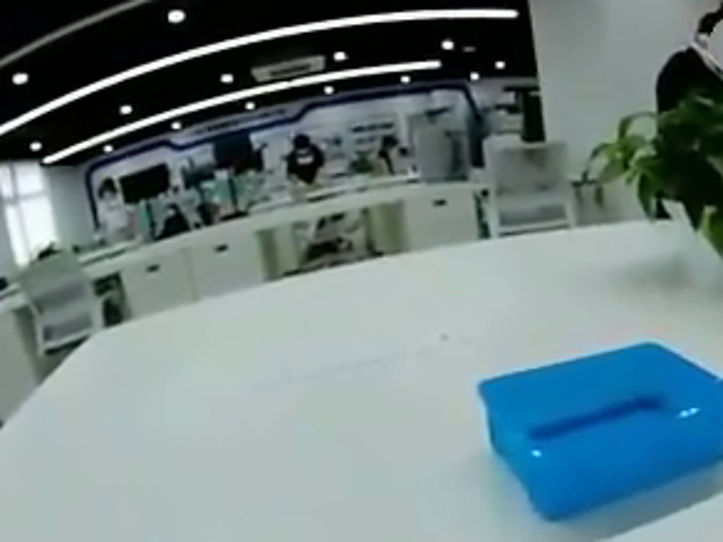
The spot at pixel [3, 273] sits 4508 mm from the camera.
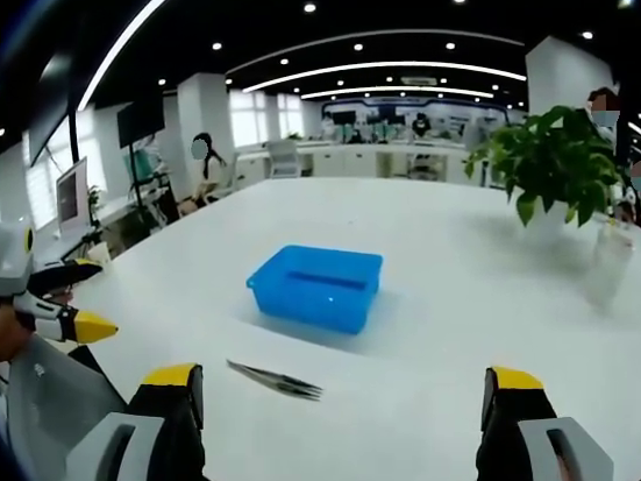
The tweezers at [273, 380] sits 236 mm from the camera.
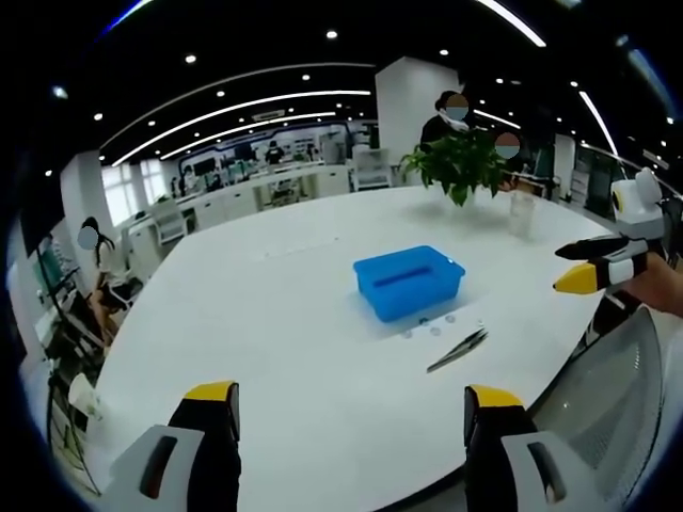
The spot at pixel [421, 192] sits 1080 mm from the camera.
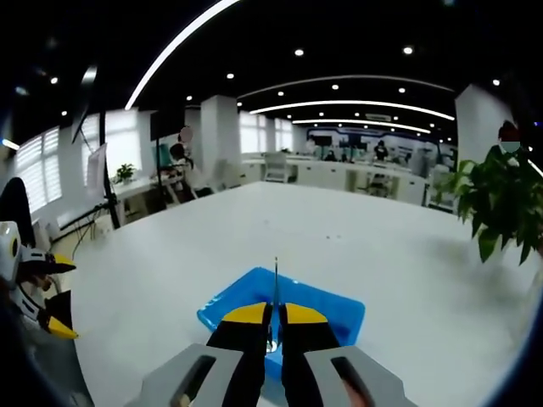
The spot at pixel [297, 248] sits 408 mm from the camera.
